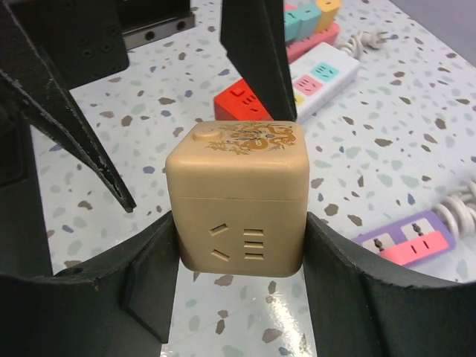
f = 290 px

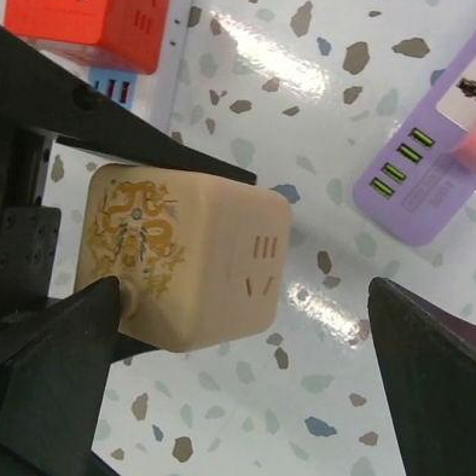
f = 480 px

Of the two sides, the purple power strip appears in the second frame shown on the right.
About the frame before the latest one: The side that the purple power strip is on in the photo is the right.
